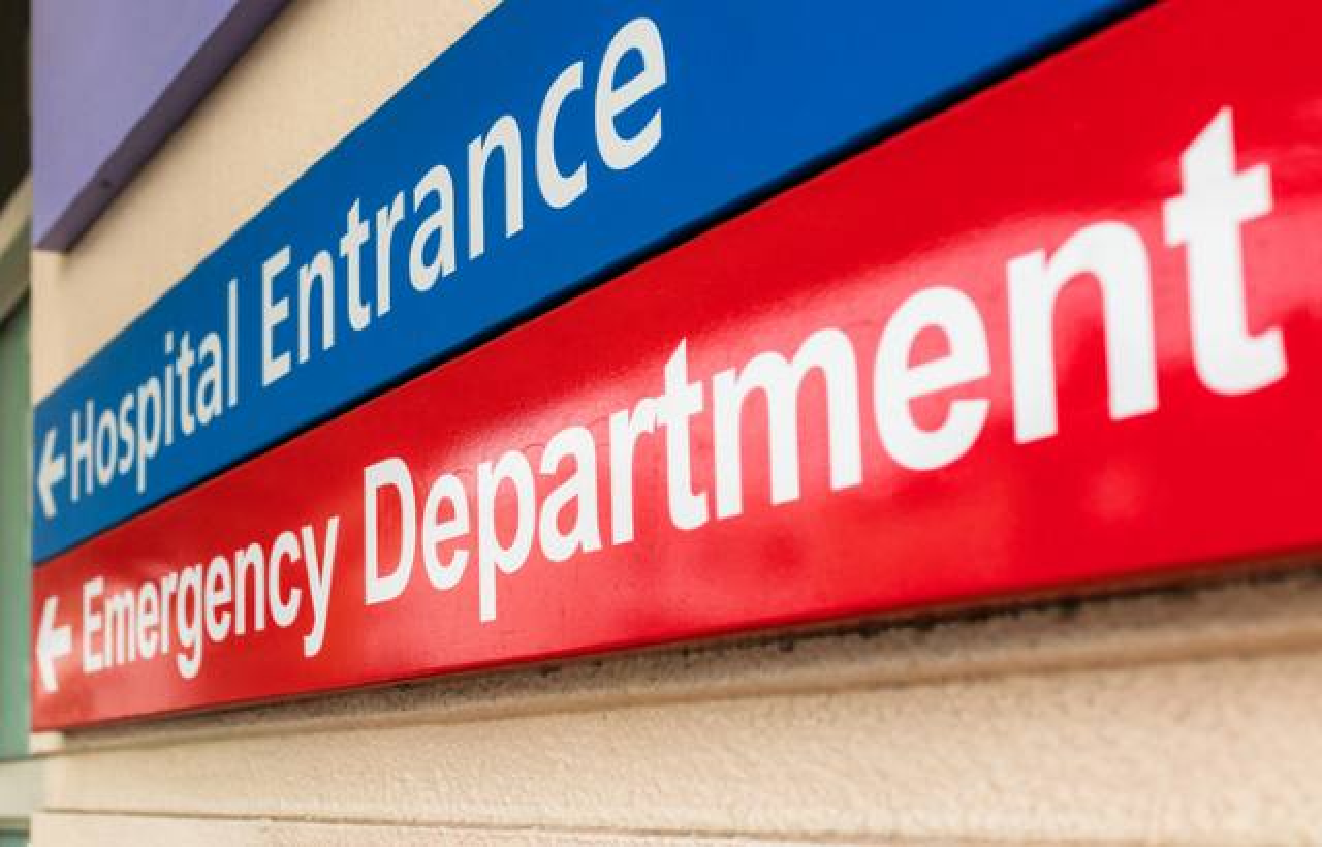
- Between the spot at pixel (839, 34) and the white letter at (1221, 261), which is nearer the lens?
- the white letter at (1221, 261)
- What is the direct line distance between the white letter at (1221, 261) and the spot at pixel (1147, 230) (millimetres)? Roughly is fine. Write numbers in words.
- thirty-seven millimetres
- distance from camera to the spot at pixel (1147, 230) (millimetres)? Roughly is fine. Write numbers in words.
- seven hundred ninety-eight millimetres
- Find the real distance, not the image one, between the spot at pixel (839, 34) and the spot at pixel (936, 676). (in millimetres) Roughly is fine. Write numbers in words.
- three hundred nineteen millimetres
